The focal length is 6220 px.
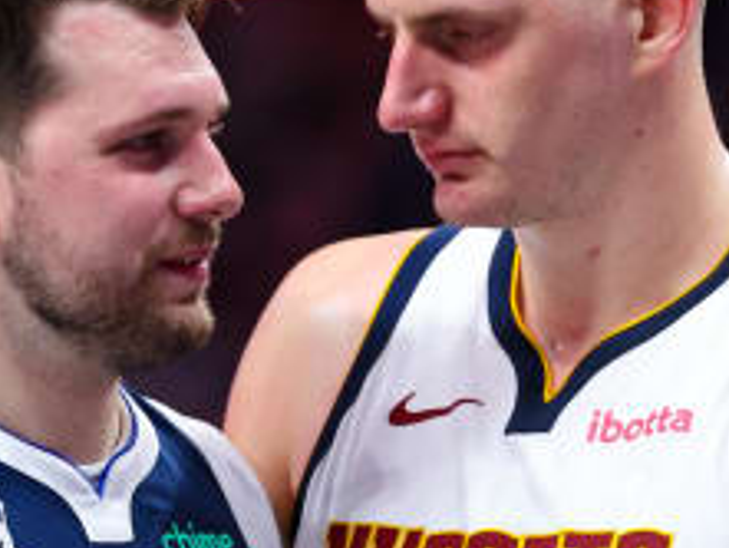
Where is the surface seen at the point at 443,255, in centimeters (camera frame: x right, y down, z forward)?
(10, -2, 770)

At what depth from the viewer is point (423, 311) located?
7.55 meters

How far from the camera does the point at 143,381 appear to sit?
22.2 m

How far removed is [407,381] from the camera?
7.41 m

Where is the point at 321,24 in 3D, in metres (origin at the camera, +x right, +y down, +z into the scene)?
(-0.17, -1.01, 25.26)

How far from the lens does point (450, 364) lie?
7.35 metres

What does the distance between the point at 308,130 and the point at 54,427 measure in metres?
17.8

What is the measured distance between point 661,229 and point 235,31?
18.3 metres

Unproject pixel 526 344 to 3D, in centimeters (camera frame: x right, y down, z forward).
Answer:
(19, 8, 726)

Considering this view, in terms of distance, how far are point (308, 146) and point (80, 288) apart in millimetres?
17668

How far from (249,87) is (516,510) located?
18.3 metres

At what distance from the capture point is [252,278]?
23.9 metres

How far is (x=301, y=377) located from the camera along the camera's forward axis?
7643mm

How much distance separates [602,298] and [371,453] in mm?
385

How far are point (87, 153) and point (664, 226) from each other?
659mm

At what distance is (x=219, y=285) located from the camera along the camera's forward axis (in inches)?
947

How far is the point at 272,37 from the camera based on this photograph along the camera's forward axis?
25.3 metres

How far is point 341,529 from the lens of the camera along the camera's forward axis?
24.0 feet
